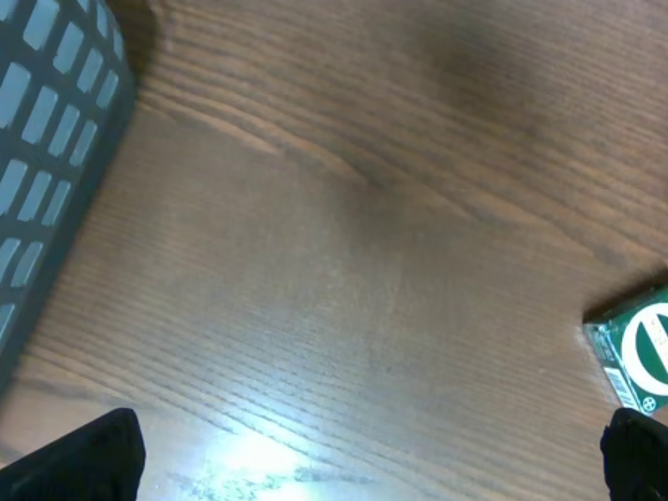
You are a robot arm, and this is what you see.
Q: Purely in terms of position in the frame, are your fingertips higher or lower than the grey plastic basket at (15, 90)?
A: In the frame, the fingertips appear lower than the grey plastic basket at (15, 90).
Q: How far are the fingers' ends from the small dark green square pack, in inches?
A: 10.6 inches.
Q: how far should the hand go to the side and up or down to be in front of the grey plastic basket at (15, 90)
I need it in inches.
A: Jog 5.8 inches left and 2.0 inches up.
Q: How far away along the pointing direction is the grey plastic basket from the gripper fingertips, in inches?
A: 5.5 inches in the pointing direction.
